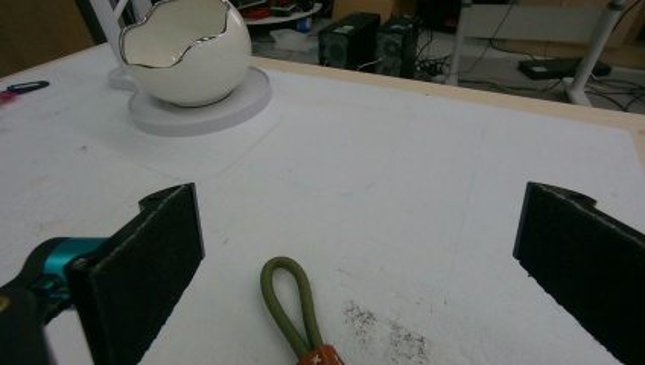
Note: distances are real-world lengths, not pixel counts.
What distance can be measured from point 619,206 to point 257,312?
0.27 metres

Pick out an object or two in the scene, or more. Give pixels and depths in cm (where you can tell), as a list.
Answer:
- white egg-shaped bowl (186,52): 30.6 cm
- orange-brown collar (323,356)

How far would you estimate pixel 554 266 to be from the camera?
83 mm

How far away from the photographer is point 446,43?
2.25 metres

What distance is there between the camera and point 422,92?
40.0 centimetres

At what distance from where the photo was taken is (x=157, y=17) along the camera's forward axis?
37.8 cm

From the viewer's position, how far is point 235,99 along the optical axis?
0.38 m

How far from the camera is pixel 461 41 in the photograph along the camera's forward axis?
1624 millimetres

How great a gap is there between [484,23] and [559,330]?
1750mm

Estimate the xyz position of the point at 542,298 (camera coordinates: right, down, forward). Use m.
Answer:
(0.130, 0.069, 0.194)

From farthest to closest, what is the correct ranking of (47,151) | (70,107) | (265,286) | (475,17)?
(475,17) > (70,107) > (47,151) > (265,286)

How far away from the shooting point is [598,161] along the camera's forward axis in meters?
0.28

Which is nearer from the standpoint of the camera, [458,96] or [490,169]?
[490,169]

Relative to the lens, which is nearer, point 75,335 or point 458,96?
point 75,335

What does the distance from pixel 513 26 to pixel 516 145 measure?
1.59 meters

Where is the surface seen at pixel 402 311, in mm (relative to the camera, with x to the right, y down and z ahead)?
(47, 75, 192)

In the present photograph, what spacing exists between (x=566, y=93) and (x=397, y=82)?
168.9 centimetres

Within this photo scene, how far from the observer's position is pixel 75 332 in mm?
190
